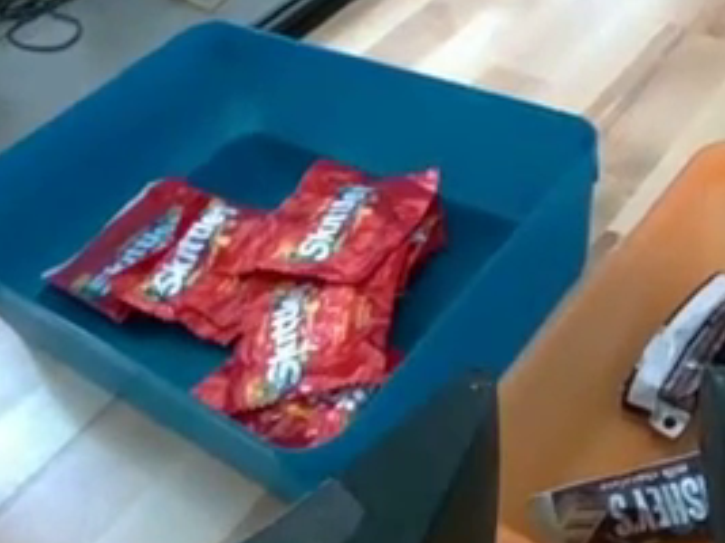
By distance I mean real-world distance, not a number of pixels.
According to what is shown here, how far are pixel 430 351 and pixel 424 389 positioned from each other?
0.016m

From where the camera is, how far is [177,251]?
432 mm

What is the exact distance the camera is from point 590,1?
0.548 m

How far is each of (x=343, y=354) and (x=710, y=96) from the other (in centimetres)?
25.1

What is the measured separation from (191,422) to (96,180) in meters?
0.194

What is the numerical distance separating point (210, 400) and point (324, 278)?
2.67 inches

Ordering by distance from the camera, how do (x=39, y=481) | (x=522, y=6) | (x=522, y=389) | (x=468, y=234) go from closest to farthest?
1. (x=522, y=389)
2. (x=39, y=481)
3. (x=468, y=234)
4. (x=522, y=6)

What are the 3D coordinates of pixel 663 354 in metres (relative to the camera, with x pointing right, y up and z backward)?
(0.113, -0.031, -0.318)

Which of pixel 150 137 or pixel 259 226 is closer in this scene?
pixel 259 226

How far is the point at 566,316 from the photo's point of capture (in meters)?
0.285

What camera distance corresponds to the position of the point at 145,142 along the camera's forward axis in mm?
492

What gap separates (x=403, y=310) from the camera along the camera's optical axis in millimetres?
393

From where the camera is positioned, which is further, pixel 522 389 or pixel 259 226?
pixel 259 226

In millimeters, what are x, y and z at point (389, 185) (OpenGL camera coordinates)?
(15, 42, -433)

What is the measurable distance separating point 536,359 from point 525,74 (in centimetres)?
27.4

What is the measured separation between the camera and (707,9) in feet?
1.677

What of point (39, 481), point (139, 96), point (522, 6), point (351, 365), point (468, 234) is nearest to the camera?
point (351, 365)

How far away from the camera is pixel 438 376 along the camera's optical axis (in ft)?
1.014

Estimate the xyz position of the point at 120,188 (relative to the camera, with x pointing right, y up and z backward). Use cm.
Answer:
(-12.3, 4.4, -48.8)

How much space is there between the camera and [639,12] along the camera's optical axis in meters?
0.526

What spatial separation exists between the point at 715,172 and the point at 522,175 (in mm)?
95

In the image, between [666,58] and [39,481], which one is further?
[666,58]

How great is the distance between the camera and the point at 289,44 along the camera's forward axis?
457 mm
